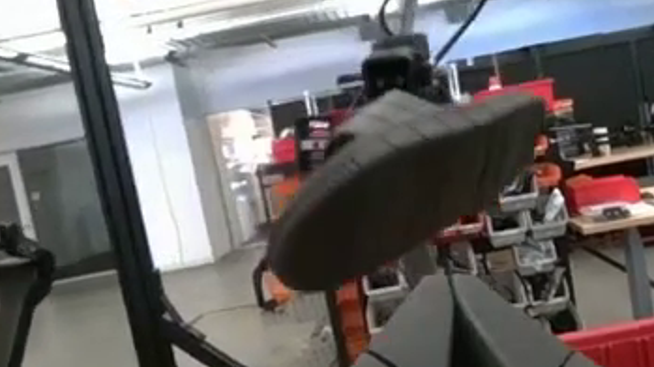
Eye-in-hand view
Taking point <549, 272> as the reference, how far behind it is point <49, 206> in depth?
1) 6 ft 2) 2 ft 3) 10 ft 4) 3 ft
3)
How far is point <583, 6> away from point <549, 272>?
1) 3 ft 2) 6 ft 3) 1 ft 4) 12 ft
4)
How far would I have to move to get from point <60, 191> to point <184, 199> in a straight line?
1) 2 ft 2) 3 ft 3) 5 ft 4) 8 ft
2)
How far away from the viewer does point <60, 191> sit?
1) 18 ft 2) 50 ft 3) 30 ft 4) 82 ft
1)
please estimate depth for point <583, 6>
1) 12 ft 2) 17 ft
2)
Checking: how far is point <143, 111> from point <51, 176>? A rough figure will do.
3 ft
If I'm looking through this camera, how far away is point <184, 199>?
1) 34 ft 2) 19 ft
2)
